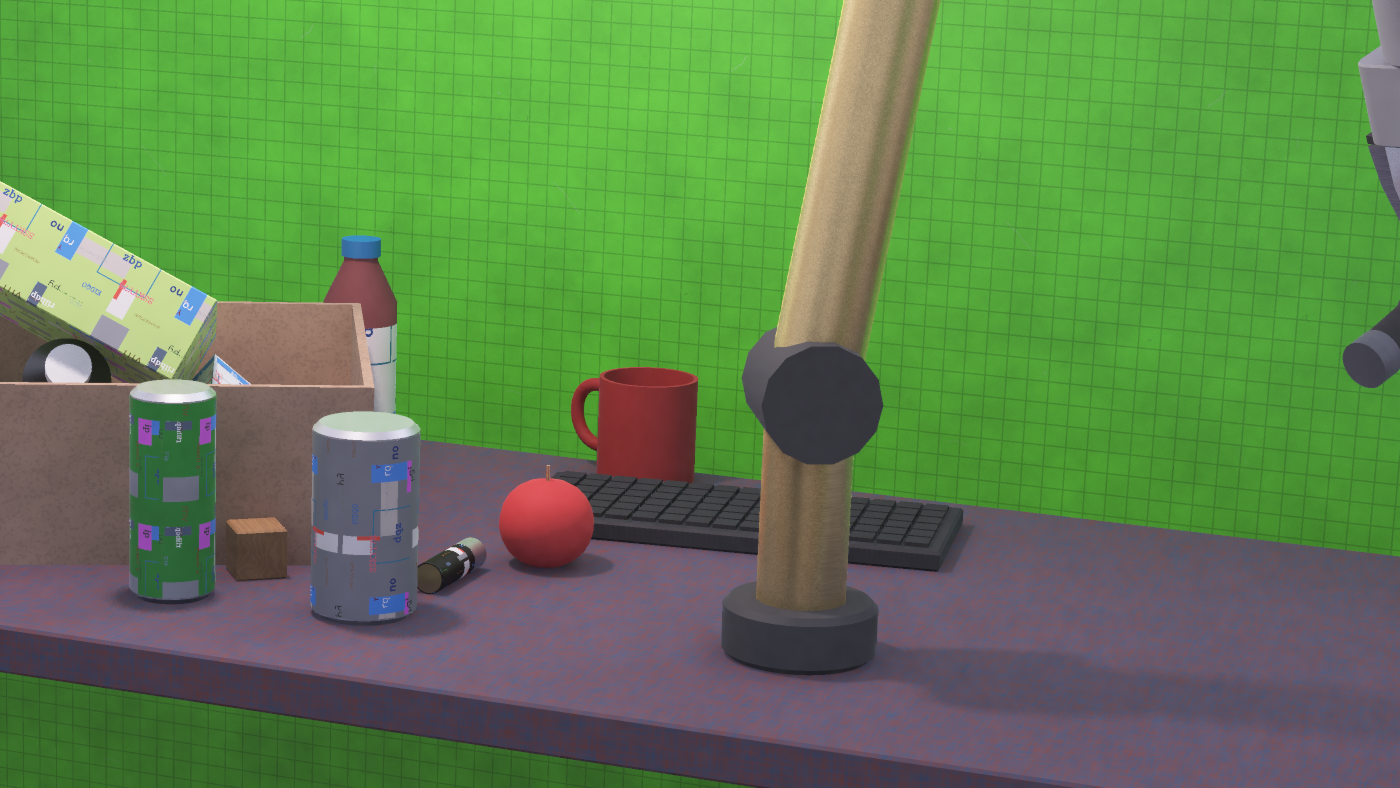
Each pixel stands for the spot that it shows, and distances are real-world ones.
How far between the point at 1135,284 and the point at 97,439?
844 millimetres

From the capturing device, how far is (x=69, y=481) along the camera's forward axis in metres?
1.909

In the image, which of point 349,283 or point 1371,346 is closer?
point 1371,346

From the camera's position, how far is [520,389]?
2.500 metres

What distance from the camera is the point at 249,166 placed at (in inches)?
100.10

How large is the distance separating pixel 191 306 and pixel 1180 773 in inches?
28.87

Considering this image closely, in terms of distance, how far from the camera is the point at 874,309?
5.718 feet

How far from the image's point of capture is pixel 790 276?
5.705 feet

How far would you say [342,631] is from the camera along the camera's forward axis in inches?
70.89

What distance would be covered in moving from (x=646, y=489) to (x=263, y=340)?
0.321 metres

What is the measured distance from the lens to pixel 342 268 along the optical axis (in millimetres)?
2254

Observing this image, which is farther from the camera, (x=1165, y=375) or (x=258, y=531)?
(x=1165, y=375)

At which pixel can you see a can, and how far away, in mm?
[365, 518], 1796 mm

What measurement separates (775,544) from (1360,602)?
17.47 inches

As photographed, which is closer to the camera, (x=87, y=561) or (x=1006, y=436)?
(x=87, y=561)

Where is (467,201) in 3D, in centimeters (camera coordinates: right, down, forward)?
(-19.6, -16.2, 248.3)

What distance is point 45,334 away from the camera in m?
2.076

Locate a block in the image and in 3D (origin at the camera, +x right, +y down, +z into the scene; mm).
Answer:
(256,549), at (-285, 100, 1897)

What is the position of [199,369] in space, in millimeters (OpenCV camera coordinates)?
(-373, -18, 2201)
